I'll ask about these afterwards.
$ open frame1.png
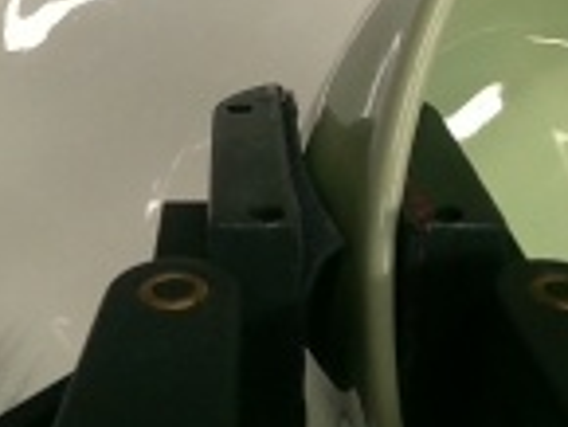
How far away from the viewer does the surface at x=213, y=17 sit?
About 254 mm
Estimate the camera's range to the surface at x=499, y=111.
About 181 mm
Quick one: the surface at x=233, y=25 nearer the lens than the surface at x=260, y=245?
No
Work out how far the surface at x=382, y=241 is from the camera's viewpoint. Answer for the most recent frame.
About 82 mm
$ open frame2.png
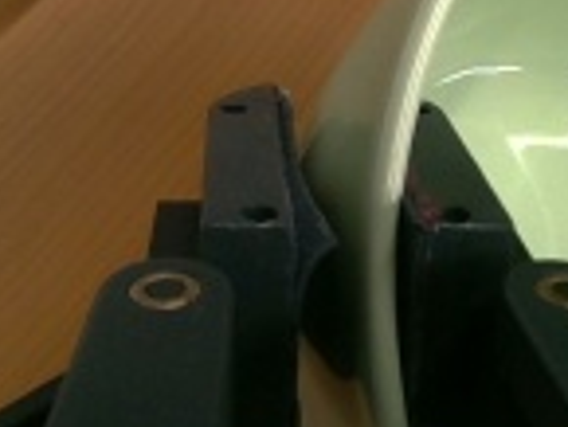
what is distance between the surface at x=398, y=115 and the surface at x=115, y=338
About 37 mm
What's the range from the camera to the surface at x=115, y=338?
About 68 mm
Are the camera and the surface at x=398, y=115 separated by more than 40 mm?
Yes
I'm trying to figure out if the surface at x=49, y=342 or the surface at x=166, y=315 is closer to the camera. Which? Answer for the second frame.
The surface at x=166, y=315
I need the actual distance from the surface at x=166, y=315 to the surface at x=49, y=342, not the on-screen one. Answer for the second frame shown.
About 118 mm
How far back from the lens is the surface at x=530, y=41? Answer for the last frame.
About 185 mm
